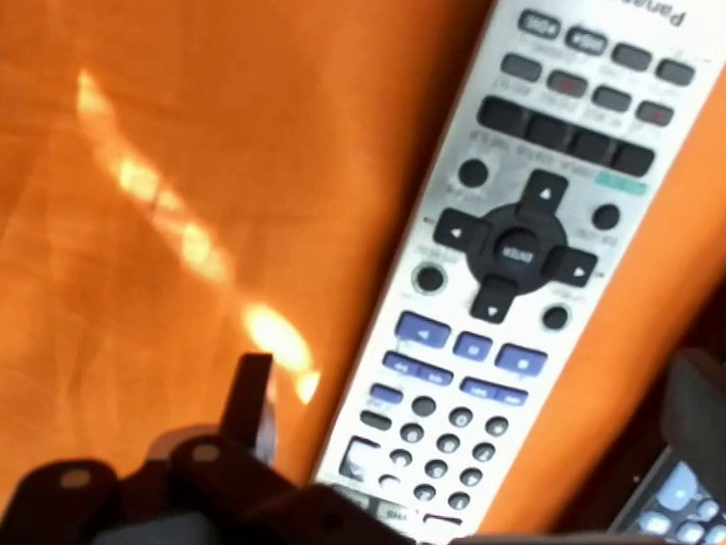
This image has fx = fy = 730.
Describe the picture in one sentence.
A silver Panasonic remote with dark and blue buttons lies on an orange surface, with dark gripper parts at the edges and part of another button-covered device at the lower right.
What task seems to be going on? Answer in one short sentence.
The gripper seems to be reaching for a remote control.
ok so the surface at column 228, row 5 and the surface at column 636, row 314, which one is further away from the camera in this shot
surface at column 636, row 314
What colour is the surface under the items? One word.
Orange
